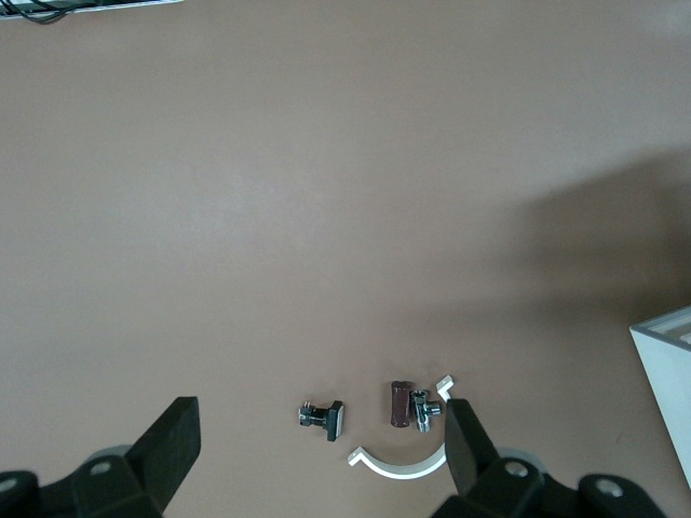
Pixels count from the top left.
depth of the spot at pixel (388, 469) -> Maybe 0.63 metres.
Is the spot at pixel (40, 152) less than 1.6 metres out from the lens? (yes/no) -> yes
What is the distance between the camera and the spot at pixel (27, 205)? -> Depth: 0.64 metres.
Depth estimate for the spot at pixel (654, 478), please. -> I'd say 0.62 metres.
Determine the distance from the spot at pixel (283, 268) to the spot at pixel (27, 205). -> About 0.41 metres, straight-line.
